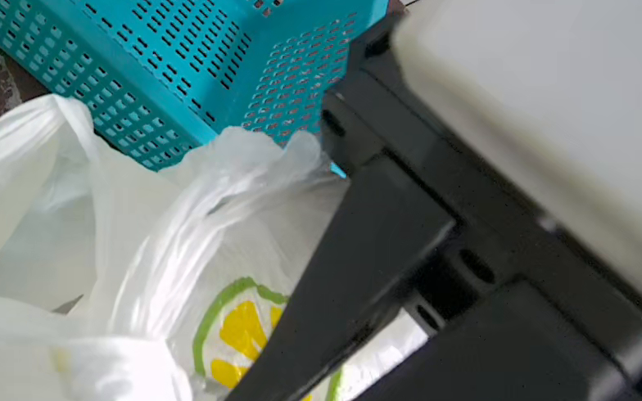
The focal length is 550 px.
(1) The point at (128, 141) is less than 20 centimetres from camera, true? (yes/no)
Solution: no
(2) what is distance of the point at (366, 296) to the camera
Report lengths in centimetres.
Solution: 12.2 centimetres
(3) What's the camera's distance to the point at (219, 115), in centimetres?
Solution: 43.5 centimetres
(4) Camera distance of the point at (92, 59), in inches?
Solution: 10.7 inches
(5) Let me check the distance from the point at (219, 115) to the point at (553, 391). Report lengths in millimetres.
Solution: 355 millimetres
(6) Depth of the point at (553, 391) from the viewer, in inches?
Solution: 4.4 inches
